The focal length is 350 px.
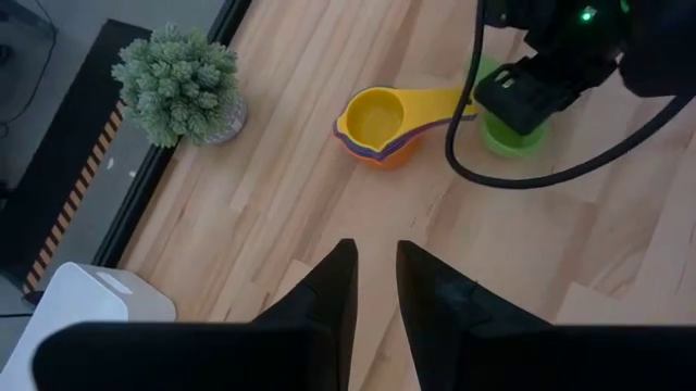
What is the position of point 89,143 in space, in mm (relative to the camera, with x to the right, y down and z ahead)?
(-1418, -302, 1894)

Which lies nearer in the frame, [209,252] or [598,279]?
[598,279]

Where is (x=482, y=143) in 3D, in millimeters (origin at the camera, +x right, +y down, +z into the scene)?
(146, -61, 388)

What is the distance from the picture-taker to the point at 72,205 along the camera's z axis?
6.017 ft

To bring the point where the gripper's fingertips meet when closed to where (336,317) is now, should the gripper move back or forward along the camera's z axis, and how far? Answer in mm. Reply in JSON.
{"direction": "back", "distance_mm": 48}

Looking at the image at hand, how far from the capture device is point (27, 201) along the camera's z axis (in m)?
1.945

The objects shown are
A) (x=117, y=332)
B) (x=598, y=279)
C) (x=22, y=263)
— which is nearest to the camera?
(x=117, y=332)

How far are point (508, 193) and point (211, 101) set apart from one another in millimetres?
341

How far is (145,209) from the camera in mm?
518

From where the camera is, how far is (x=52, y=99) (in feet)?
6.836

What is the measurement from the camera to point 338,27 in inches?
18.95

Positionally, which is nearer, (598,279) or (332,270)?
(332,270)

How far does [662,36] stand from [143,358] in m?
0.239

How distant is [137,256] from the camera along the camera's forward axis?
1.651 ft

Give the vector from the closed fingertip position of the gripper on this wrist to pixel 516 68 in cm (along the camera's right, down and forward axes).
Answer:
(11.8, -12.0, 16.1)

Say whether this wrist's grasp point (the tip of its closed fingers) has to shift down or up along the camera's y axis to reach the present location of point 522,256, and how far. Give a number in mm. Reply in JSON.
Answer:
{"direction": "down", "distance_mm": 39}

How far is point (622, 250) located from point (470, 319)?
356 millimetres

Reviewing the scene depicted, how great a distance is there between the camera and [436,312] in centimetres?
7.2

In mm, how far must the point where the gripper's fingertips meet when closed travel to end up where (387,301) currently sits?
290

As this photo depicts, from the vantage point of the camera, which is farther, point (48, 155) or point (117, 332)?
point (48, 155)

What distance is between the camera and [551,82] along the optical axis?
0.266 meters

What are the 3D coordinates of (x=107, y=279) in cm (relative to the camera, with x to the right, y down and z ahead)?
(-29.7, 9.8, 42.5)

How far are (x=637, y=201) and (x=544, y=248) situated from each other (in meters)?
0.095

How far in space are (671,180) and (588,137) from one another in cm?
8.0

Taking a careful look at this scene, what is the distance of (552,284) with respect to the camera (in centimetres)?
33.9

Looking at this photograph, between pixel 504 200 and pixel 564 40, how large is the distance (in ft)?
0.529

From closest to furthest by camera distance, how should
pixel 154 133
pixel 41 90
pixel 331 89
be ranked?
pixel 154 133 < pixel 331 89 < pixel 41 90
